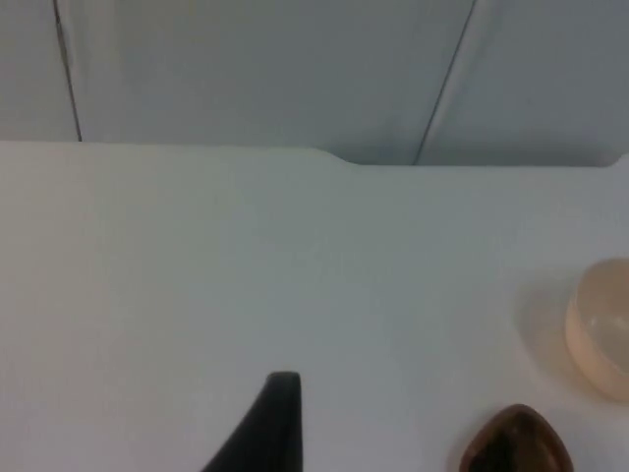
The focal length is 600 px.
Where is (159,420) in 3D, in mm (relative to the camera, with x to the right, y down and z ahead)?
(-125, 136, 477)

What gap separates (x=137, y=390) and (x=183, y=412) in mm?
42

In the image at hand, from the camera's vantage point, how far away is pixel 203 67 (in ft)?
1.970

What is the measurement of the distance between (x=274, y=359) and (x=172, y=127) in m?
0.288

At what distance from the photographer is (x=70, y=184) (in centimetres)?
61.8

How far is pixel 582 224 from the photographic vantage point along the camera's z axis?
0.699m

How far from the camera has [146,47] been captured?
573mm

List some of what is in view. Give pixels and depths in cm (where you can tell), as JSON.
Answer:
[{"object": "cup", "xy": [550, 446], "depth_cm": 49.1}, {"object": "bowl", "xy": [601, 335]}]

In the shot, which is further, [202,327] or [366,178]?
[366,178]

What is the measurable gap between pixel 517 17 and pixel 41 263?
0.517 metres

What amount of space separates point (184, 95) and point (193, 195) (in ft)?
0.335

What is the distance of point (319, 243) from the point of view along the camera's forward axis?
620 mm

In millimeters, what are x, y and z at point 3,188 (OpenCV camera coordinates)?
(-311, -58, 601)

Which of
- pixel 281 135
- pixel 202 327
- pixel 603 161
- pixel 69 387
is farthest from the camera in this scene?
pixel 603 161

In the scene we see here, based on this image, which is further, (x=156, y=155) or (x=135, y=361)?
(x=156, y=155)

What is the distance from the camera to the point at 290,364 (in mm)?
525

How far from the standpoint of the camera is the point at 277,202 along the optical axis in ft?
2.122

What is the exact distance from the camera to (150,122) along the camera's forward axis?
2.114ft
